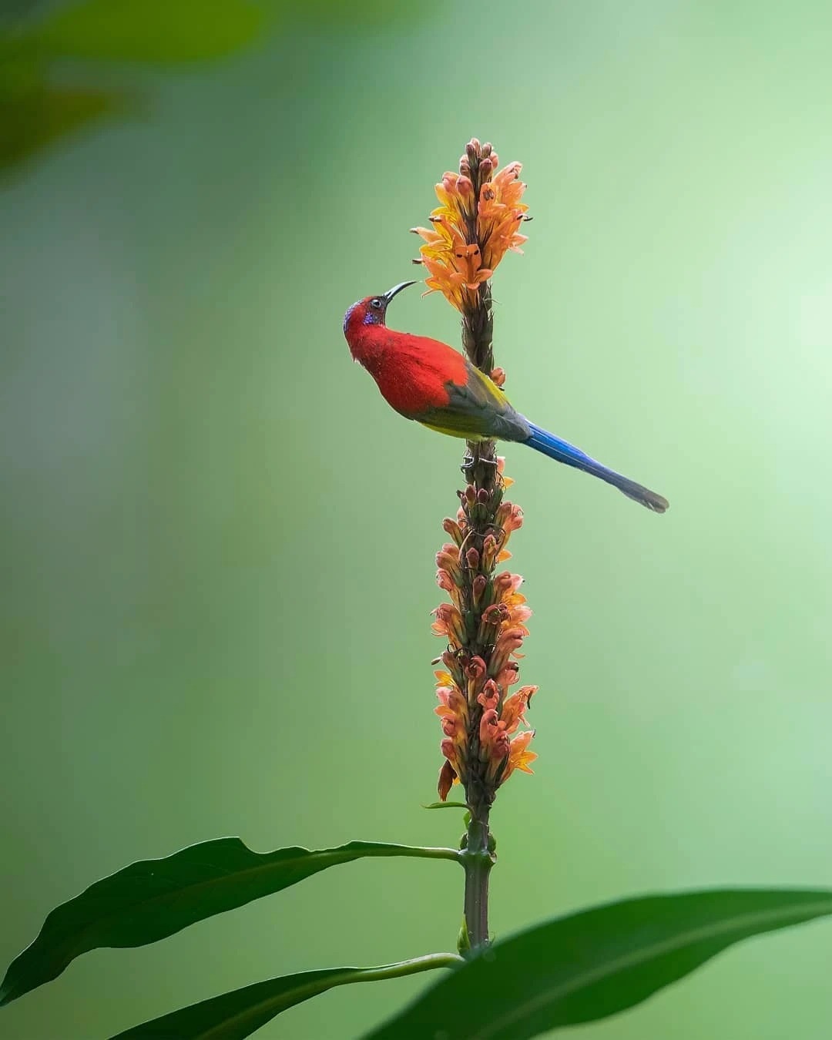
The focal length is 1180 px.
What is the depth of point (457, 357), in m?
0.390
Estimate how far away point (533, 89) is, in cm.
53.8
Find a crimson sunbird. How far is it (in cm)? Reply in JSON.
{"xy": [457, 391], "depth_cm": 38.7}
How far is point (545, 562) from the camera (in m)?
0.522
